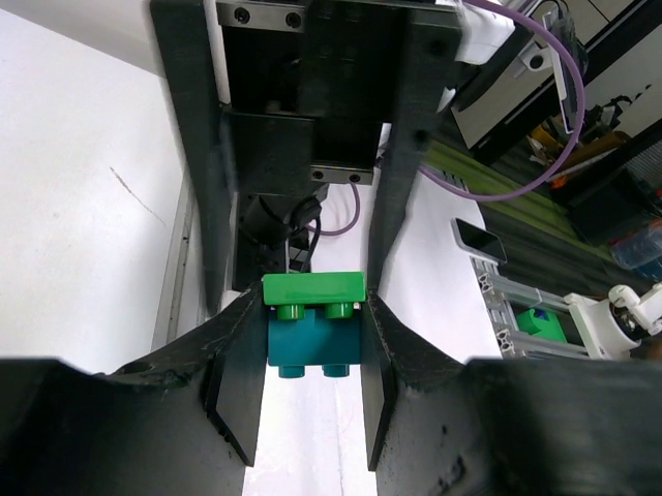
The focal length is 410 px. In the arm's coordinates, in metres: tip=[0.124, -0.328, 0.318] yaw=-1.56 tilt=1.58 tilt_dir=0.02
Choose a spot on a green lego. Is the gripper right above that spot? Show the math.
Green lego: at (312, 289)
Spot straight below the gripper: (146, 463)
Error right in the picture ≈ -0.010 m (measured parallel to the ground, though from here the point appears right of the landing spot)
Error up in the picture ≈ -0.011 m (measured parallel to the ground, though from here the point appears above the landing spot)
Picture right, in the arm's axes = (cos(yaw), sin(yaw)) = (cos(-1.56), sin(-1.56)) = (0.011, -1.000)
Picture up, in the arm's axes = (-sin(yaw), cos(yaw)) = (1.000, 0.011)
Move = error right * picture right + error up * picture up = -0.010 * (0.011, -1.000) + (-0.011) * (1.000, 0.011) = (-0.011, 0.010) m
New position = tip + move = (0.124, -0.328) + (-0.011, 0.010) = (0.113, -0.318) m
Distance to move = sqrt((-0.011)^2 + 0.010^2) = 0.015 m
Lined up (within 0.02 m)? 0.015 < 0.02, so yes
